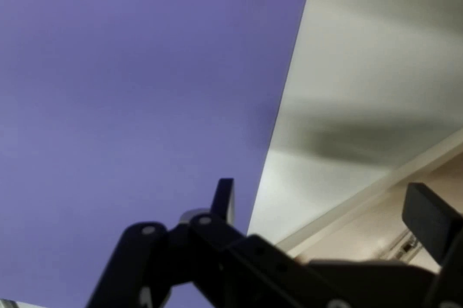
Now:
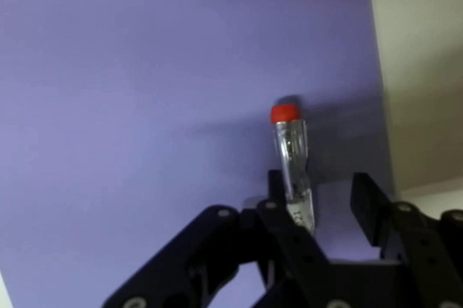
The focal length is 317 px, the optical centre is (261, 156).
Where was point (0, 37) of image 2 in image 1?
out of view
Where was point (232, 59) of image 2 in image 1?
[182, 40]
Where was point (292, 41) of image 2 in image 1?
[229, 47]
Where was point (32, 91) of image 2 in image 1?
out of view
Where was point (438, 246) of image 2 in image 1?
on the gripper
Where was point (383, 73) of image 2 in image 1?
[282, 99]
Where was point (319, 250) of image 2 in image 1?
on the gripper
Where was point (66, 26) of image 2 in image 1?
out of view
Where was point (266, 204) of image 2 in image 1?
on the gripper
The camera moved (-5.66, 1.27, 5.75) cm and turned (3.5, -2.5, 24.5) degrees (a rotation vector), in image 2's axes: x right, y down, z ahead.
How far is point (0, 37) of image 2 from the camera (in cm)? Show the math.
Same point in image 1: out of view, so can't triangulate
Depth by eye: about 18.3 cm
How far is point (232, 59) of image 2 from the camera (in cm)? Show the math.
Same point in image 1: (182, 40)
Lens distortion: small
Corrected for the turn = (182, 40) rotated by (-3.5, 2.5, -24.5) degrees = (162, 101)
Disparity in x = 162 - 232 = -70 px
Pixels from centre = 162 - 261 = -99 px
Depth = (focal length * move right - pixels from centre * move ahead) / disparity = (317 * (-5.66) - (-99) * 5.75) / (-70) = (-1794.22 - (-569.25)) / (-70) = -1224.97 / (-70) = 17.5 cm
